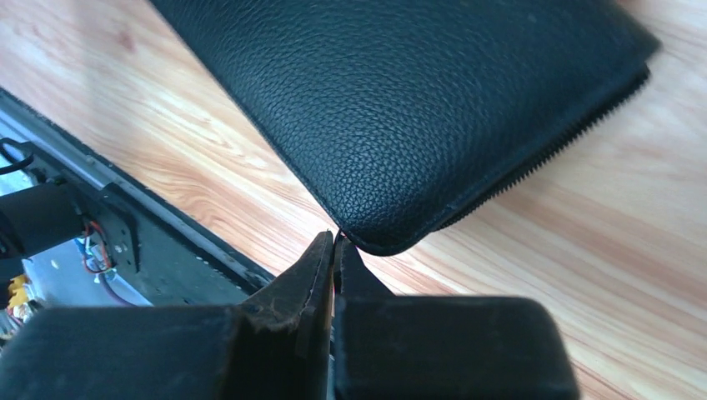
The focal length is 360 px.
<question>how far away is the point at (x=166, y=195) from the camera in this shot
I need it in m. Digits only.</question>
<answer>0.285</answer>
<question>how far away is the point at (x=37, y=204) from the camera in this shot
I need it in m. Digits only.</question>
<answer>0.336</answer>
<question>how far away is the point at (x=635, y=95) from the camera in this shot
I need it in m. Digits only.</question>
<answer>0.108</answer>
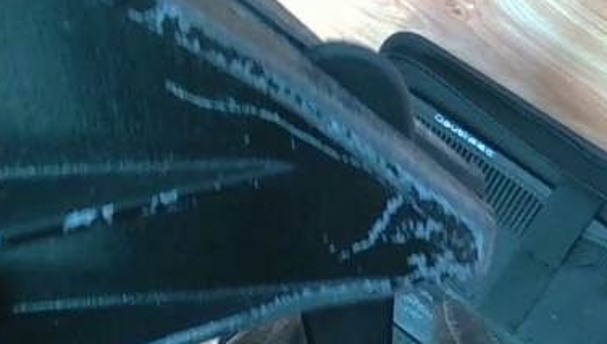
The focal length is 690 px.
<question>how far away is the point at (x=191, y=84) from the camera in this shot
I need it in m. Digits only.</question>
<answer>0.081</answer>
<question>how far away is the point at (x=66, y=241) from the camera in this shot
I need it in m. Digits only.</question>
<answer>0.090</answer>
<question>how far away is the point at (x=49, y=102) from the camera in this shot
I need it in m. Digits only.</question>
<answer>0.081</answer>
